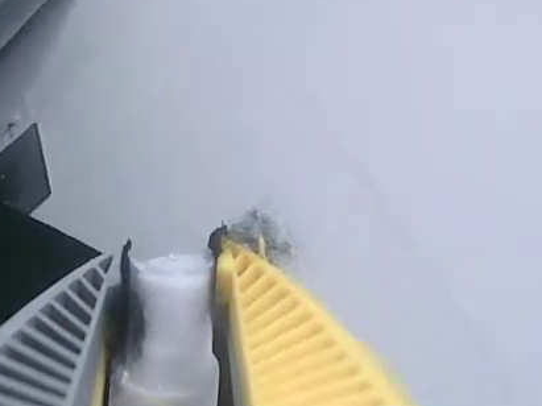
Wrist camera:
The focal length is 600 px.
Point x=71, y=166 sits 124.3 centimeters from the camera.
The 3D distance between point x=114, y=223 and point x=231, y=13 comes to 44.5 centimeters.
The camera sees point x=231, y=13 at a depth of 106.6 centimeters.
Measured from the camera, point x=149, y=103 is 113.8 centimeters away.
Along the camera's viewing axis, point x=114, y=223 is 110.9 centimeters out.
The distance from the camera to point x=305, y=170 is 89.1 centimeters.
